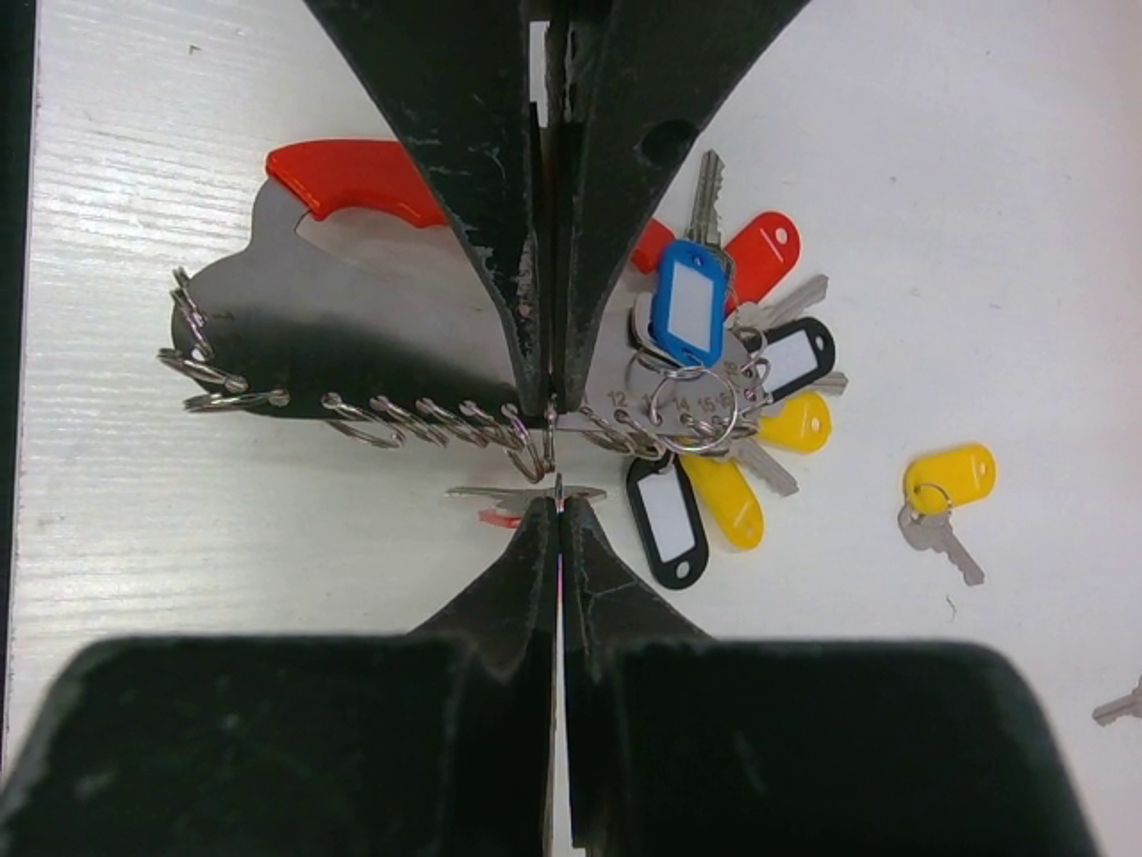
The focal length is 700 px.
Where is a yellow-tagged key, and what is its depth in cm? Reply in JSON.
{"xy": [953, 477], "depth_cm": 26.7}
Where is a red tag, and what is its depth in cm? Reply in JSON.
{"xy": [768, 249], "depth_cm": 23.4}
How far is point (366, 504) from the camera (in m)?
0.191
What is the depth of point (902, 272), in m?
0.262
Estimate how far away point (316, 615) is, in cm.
18.7
